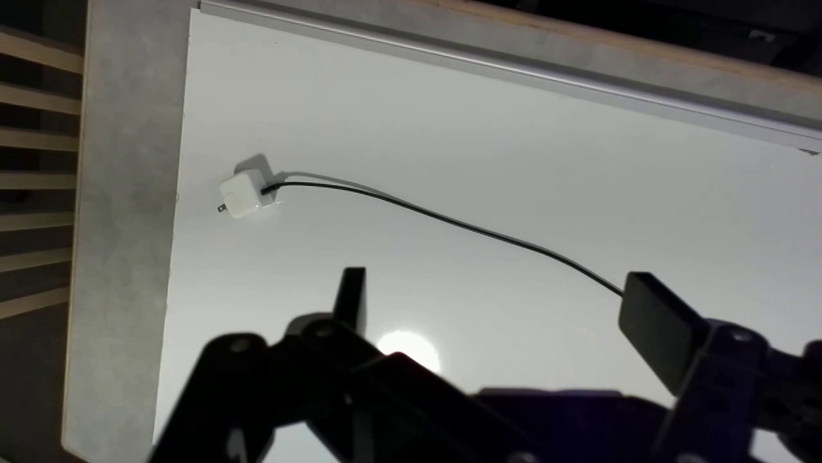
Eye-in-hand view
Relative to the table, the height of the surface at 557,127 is 0 centimetres.
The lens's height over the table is 47 centimetres.
